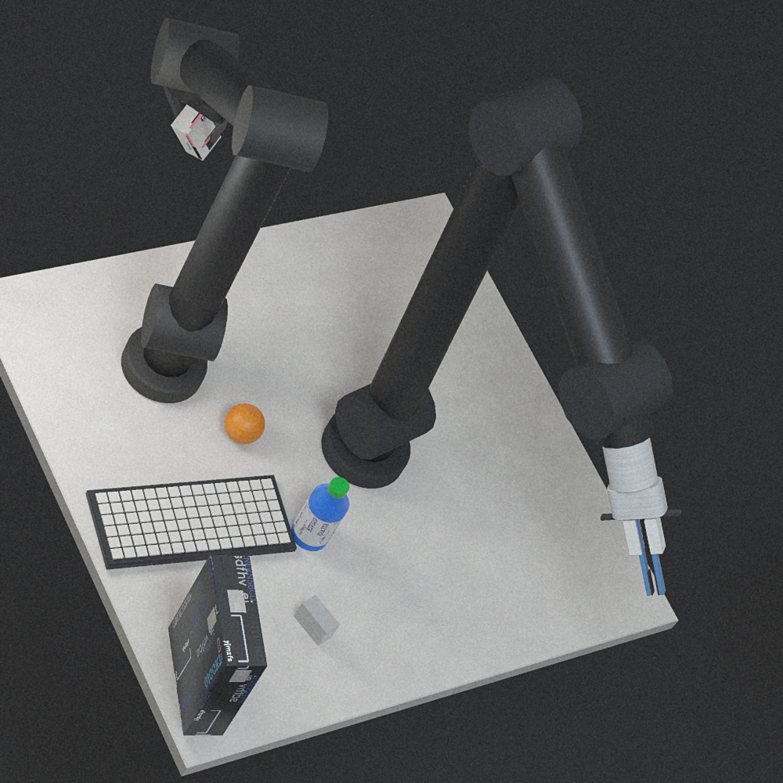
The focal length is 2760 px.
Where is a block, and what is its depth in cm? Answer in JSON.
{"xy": [316, 620], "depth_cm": 405.9}
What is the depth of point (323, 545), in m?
4.171
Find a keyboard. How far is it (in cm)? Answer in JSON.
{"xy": [189, 521], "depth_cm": 410.8}
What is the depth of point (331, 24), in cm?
601.2
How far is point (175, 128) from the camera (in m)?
4.353
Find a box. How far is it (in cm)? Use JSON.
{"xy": [194, 132], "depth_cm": 435.3}
